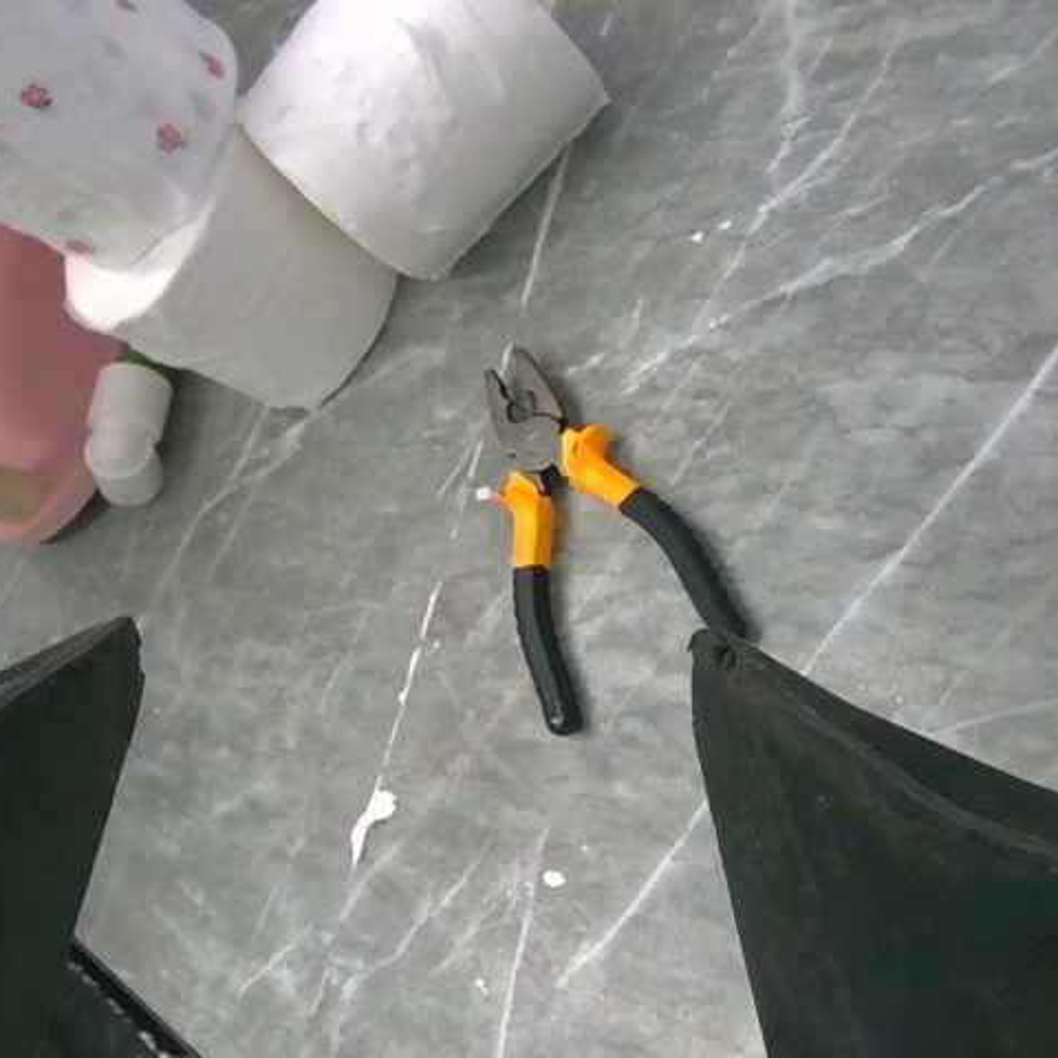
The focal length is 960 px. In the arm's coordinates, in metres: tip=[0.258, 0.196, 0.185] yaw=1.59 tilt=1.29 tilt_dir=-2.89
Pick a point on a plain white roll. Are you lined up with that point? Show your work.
Plain white roll: at (417, 104)
Going straight down, the gripper lands at: (803, 746)
Error right in the picture ≈ -0.079 m
Error up in the picture ≈ 0.218 m
Picture right, in the arm's axes = (cos(yaw), sin(yaw)) = (cos(1.59), sin(1.59)) = (-0.019, 1.000)
Picture up, in the arm's axes = (-sin(yaw), cos(yaw)) = (-1.000, -0.019)
Move = error right × picture right + error up × picture up = -0.079 × (-0.019, 1.000) + 0.218 × (-1.000, -0.019) = (-0.216, -0.083) m
New position = tip + move = (0.258, 0.196) + (-0.216, -0.083) = (0.042, 0.113) m
Length of the move = √((-0.216)² + (-0.083)²) = 0.231 m
Lined up (within 0.02 m)? 0.231 ≥ 0.02, so no
